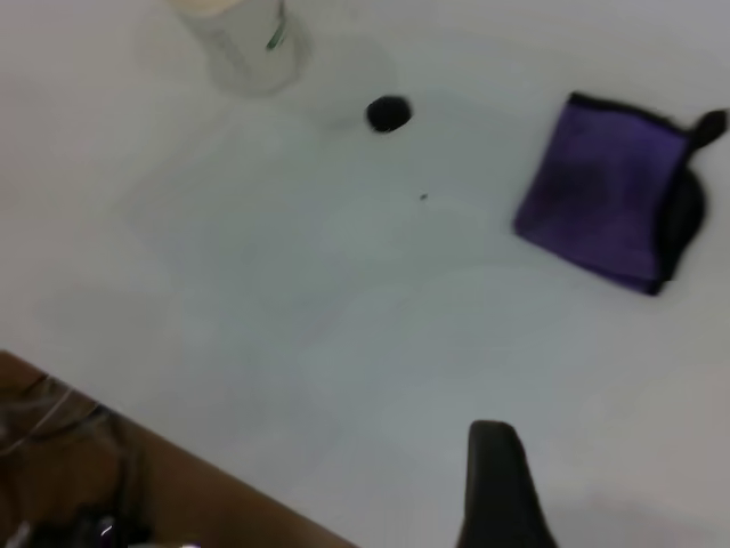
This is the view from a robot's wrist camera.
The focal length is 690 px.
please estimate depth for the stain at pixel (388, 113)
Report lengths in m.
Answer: 0.547 m
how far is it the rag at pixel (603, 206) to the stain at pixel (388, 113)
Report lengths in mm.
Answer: 178 mm
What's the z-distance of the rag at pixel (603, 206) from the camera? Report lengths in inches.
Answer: 19.0 in
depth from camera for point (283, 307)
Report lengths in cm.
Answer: 50.5 cm
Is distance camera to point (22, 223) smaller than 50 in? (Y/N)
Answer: Y
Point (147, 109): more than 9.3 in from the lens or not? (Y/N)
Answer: Y
